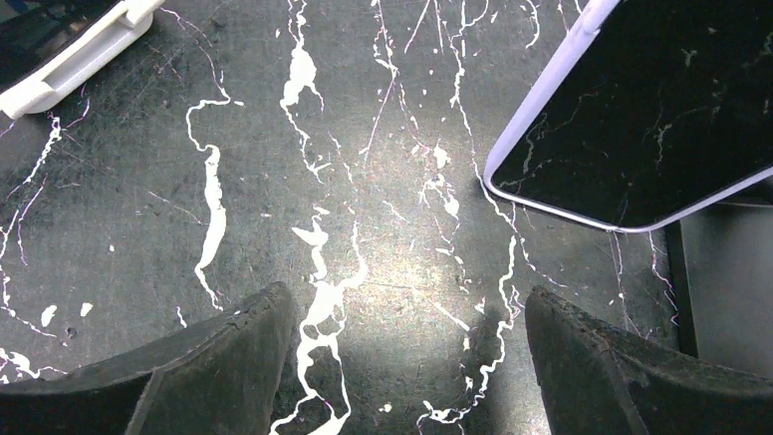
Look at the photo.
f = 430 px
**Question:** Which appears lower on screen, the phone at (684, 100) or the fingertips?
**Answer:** The fingertips

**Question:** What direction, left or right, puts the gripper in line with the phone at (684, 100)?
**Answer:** Right

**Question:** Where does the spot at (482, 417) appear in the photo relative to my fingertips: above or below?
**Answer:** Below

